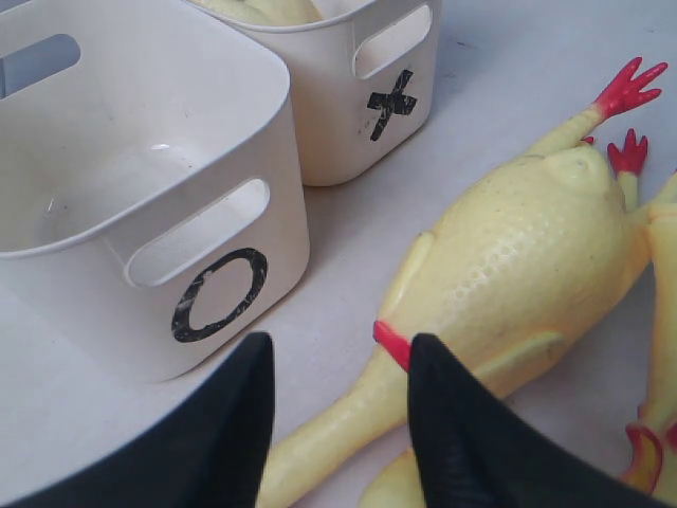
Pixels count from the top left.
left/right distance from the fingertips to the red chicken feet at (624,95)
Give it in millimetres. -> 161mm right
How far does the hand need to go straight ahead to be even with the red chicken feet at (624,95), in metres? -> approximately 0.205m
